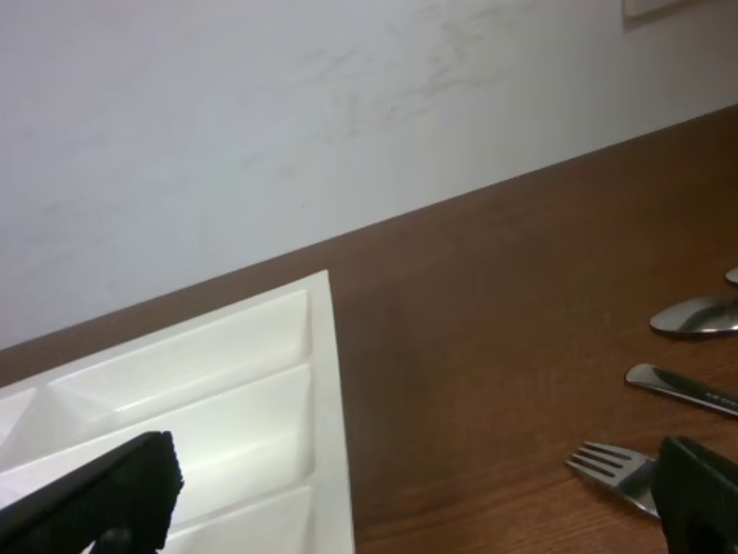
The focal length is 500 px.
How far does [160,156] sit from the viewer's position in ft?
1.902

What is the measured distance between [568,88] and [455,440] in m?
0.440

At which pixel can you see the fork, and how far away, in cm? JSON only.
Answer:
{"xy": [617, 465], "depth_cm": 25.3}

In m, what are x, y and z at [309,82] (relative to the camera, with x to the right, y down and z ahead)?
(-0.063, -0.211, 0.546)

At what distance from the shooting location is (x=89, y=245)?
0.628 meters

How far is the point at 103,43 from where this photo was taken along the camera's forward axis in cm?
52.4

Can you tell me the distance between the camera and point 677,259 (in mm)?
378

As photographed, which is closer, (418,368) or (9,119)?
(418,368)

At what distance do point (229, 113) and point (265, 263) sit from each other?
18.3 cm

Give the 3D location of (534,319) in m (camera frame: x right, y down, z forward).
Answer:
(0.129, 0.033, 0.379)

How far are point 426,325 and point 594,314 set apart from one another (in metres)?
0.134

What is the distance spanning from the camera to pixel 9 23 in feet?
1.685

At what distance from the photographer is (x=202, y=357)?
450mm

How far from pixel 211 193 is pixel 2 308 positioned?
12.37 inches

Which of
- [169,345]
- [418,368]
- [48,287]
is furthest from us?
[48,287]

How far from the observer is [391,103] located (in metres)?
0.559

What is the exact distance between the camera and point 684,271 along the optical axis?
0.363 m

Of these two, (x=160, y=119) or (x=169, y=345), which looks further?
(x=160, y=119)
